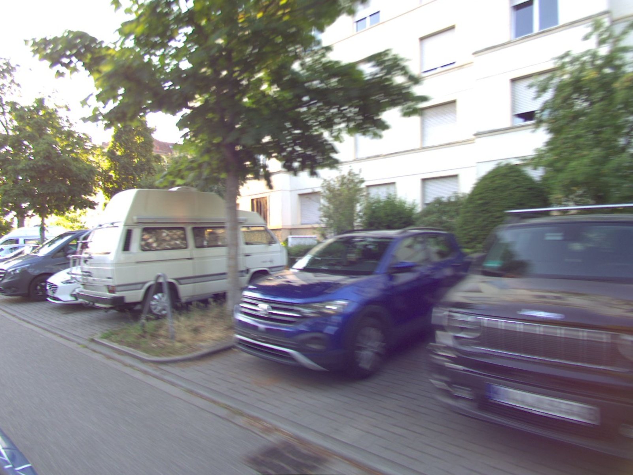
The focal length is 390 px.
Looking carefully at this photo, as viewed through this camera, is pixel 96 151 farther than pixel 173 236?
Yes

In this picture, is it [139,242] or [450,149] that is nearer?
[139,242]

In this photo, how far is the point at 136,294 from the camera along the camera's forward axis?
22.9 feet

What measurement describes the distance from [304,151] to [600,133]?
23.2 ft

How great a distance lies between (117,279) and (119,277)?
0.05 meters

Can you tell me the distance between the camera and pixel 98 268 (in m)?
7.01

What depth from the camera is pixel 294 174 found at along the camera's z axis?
7.63 metres

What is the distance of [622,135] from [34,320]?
44.0 feet

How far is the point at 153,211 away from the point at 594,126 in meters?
9.79

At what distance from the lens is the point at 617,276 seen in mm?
3046

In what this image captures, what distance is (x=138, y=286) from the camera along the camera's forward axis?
6974 mm

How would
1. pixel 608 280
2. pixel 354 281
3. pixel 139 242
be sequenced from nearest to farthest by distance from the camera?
pixel 608 280 < pixel 354 281 < pixel 139 242

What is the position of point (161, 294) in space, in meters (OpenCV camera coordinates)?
(-2.89, 1.03, 7.27)

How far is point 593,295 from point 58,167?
1641 cm

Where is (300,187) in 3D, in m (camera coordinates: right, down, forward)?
(-0.87, -2.65, 21.64)

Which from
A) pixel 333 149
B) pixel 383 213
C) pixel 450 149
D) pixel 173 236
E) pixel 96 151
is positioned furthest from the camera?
pixel 96 151

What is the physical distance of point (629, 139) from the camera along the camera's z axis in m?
9.60

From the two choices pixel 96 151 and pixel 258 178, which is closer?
pixel 258 178

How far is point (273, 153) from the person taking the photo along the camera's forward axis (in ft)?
24.0

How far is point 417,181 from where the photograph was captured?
57.0 ft

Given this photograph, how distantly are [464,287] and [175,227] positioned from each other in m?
5.97

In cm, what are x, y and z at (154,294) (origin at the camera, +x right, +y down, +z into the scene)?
(-299, 101, 718)

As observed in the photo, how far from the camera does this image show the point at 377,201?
14.5 meters
